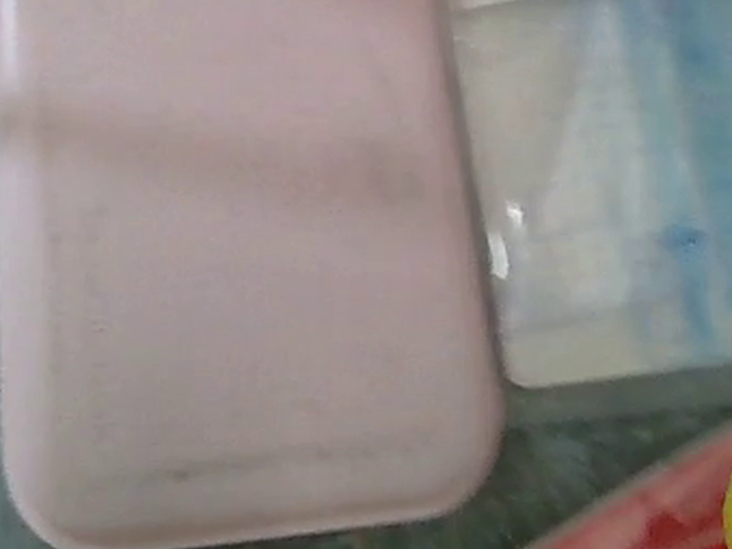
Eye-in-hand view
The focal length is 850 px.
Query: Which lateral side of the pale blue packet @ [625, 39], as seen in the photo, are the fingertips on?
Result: Left.
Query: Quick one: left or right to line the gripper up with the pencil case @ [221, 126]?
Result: Left.
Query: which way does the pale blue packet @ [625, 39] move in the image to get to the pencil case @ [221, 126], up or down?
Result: Down.
